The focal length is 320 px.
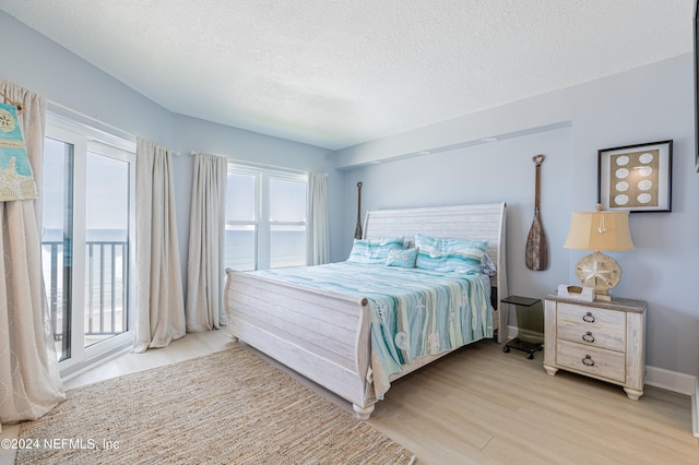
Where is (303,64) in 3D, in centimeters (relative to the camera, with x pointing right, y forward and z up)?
(-39, 265, 139)

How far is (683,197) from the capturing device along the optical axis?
8.02 feet

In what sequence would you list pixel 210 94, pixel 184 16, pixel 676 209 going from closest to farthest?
pixel 184 16
pixel 676 209
pixel 210 94

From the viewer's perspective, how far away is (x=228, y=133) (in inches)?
169

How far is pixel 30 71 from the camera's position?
2.20m

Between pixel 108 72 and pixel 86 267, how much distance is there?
1775mm

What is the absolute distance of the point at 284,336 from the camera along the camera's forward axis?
8.93 ft

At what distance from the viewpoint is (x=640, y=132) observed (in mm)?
2629

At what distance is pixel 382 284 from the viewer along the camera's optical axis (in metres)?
2.86

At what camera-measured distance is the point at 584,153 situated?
9.52ft

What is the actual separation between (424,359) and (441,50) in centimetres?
240

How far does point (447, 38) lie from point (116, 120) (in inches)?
117

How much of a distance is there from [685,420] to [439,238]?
8.06 feet

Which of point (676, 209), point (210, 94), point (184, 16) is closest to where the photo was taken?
point (184, 16)

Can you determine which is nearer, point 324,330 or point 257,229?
point 324,330

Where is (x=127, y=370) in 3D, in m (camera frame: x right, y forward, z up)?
(-1.93, 2.76, -1.20)

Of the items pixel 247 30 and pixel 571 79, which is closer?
pixel 247 30

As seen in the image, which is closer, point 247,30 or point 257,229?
point 247,30

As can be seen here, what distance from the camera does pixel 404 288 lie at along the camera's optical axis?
263 cm

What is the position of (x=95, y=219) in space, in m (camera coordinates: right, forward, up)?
(-2.43, 3.04, 0.12)

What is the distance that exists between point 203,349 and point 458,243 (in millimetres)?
2960

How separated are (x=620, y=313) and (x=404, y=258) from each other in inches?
79.6

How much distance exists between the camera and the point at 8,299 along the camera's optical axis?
200 cm
